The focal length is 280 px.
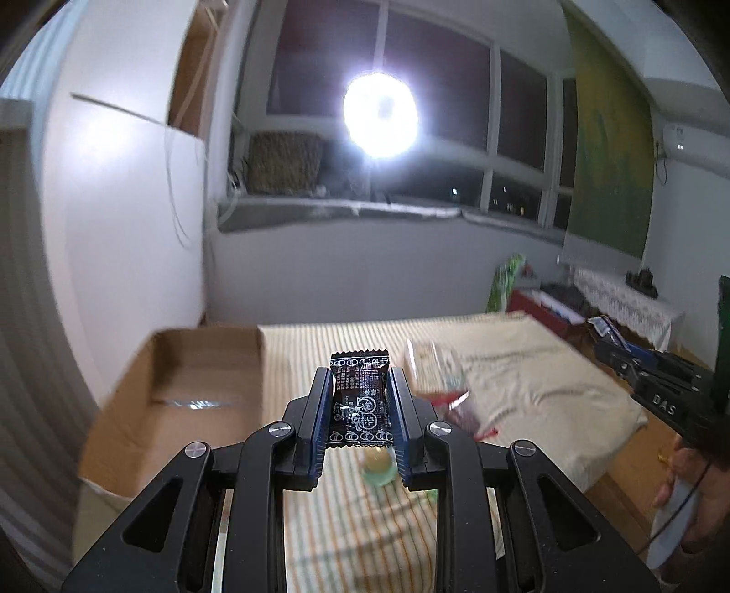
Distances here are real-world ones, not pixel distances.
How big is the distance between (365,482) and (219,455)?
211 millimetres

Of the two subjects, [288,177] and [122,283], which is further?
[288,177]

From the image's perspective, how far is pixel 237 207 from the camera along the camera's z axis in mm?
744

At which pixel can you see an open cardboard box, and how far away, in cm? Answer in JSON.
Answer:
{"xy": [137, 411], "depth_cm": 22.9}

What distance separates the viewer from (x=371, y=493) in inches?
8.63

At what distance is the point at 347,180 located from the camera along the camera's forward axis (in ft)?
4.778

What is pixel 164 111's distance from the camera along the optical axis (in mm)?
335

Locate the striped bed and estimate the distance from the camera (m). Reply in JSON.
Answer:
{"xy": [346, 525], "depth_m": 0.186}

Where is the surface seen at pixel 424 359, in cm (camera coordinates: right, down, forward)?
(9.0, 7.7, 37.4)

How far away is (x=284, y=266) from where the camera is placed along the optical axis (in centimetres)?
85.6

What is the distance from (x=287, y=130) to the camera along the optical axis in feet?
4.104

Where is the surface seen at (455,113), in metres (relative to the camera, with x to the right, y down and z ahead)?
(0.624, -1.245, 1.454)

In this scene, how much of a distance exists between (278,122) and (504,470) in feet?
5.310

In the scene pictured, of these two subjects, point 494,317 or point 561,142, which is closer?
point 494,317

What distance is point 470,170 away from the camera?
1637 millimetres

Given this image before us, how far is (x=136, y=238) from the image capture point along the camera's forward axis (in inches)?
13.58

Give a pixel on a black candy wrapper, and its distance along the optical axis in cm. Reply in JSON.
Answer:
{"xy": [360, 397], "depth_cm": 11.1}

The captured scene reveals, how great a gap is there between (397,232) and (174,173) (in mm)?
688

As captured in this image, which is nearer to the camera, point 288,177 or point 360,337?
point 360,337

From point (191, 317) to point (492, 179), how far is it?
195.5 centimetres
